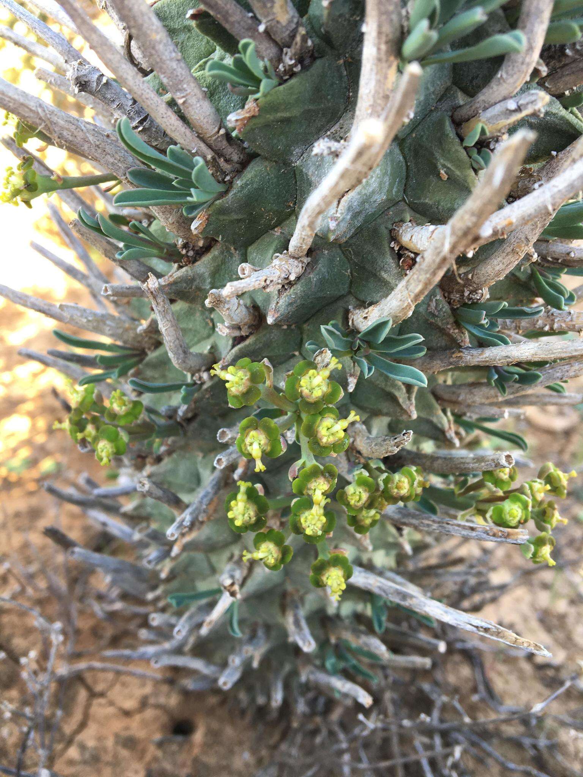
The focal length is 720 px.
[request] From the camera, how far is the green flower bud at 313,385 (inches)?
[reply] 6.3
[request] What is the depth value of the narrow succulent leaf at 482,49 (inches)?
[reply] 5.5
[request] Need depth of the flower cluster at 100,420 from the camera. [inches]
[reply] 8.1
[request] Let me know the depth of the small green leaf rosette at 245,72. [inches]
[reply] 6.0
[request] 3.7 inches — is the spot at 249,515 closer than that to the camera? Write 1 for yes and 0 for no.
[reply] 0
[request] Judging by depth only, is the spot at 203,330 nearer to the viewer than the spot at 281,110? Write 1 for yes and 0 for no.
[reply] 0
